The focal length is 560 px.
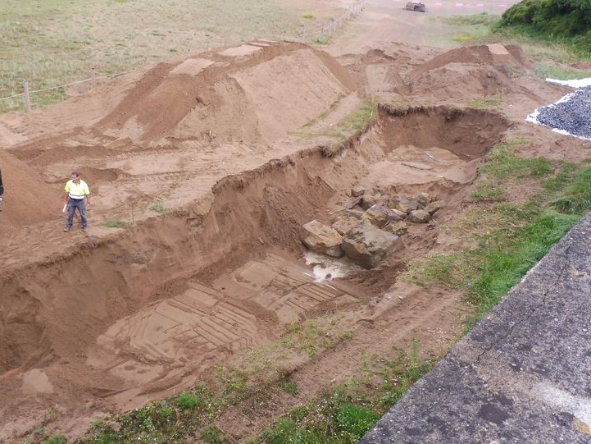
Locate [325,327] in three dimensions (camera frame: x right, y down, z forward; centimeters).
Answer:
(52, 192, 1015)

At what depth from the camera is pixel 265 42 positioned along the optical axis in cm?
2333

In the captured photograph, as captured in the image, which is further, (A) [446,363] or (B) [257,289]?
(B) [257,289]

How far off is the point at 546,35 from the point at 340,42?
1230 centimetres

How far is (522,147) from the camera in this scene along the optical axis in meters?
18.1

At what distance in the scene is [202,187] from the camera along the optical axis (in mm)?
13791

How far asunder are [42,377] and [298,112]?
525 inches

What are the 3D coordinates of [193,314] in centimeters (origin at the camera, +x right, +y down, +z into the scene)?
(-213, 193, 1150)

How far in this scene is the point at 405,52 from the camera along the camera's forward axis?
3240 cm

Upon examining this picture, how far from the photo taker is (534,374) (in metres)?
6.23

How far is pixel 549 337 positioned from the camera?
6.83m

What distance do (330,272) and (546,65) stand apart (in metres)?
21.1

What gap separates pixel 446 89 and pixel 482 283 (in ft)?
49.5

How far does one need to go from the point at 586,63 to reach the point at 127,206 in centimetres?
2668

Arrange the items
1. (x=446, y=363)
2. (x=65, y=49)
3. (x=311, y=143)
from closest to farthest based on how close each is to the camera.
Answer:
(x=446, y=363) → (x=311, y=143) → (x=65, y=49)

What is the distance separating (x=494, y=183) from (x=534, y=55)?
1845 cm

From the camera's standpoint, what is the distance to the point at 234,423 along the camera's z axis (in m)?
7.48

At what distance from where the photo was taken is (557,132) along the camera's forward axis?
63.7 feet

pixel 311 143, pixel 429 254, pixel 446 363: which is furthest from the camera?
pixel 311 143

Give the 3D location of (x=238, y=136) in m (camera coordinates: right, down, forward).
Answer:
(-1.79, -2.64, 17.17)

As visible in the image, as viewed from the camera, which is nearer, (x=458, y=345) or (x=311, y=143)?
(x=458, y=345)

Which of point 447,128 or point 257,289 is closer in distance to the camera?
point 257,289

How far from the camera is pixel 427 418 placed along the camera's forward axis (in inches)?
221
